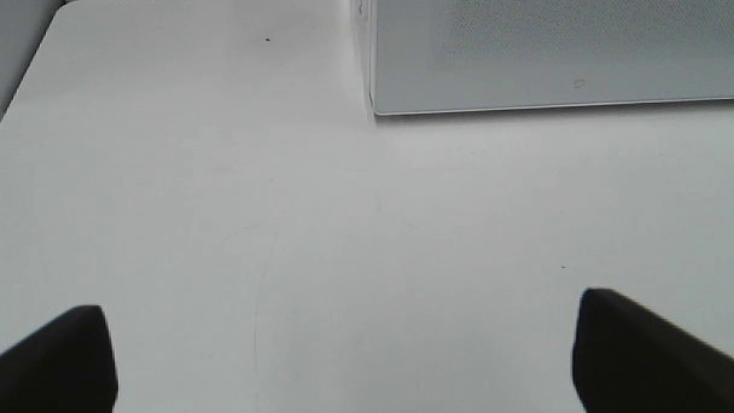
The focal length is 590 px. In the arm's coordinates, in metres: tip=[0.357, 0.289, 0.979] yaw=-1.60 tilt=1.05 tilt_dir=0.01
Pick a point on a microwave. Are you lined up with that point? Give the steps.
Microwave: at (472, 27)
Going straight down, the gripper lands: below the picture
Error right in the picture: about 0.096 m
Error up in the picture: about 0.358 m
Picture right, in the arm's axes = (cos(yaw), sin(yaw)) = (cos(-1.60), sin(-1.60)) = (-0.029, -1.000)
Picture up, in the arm's axes = (-sin(yaw), cos(yaw)) = (1.000, -0.029)
Move = error right * picture right + error up * picture up = 0.096 * (-0.029, -1.000) + 0.358 * (1.000, -0.029) = (0.355, -0.106) m
Target = tip + move = (0.357, 0.289) + (0.355, -0.106) = (0.712, 0.183) m
Distance to move = sqrt(0.355^2 + (-0.106)^2) = 0.370 m
Lined up (within 0.02 m)? 0.370 >= 0.02, so no
